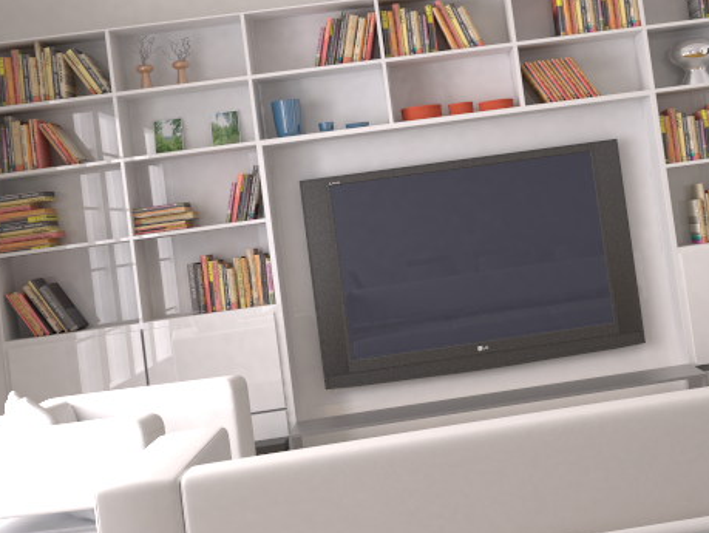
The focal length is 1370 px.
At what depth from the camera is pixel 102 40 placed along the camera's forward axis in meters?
7.19

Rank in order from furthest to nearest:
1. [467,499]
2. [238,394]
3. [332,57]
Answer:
[332,57]
[238,394]
[467,499]

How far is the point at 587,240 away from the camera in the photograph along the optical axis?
277 inches

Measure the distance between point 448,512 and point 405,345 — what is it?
403 cm

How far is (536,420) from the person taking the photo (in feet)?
10.1

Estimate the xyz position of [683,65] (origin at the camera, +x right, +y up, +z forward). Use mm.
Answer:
(1693, 1029, 6889)

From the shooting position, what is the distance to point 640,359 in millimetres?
7122

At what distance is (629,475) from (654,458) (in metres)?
0.07

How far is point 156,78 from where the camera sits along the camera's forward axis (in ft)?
23.6

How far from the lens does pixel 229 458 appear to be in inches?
151

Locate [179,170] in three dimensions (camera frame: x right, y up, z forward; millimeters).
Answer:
(-892, 498, 7198)

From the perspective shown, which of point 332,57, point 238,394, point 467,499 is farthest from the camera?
point 332,57

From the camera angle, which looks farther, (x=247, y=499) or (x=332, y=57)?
(x=332, y=57)

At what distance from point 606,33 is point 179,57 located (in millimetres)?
2179

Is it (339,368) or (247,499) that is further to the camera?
(339,368)

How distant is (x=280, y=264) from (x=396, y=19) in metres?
1.38

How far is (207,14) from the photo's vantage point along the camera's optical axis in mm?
7254

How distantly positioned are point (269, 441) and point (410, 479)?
370 cm

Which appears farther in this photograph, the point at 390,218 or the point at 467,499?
the point at 390,218

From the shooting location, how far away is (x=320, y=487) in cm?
307

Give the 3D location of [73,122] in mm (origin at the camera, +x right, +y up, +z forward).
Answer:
(-1433, 744, 7213)

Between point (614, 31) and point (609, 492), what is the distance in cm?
418

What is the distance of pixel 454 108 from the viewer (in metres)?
6.94
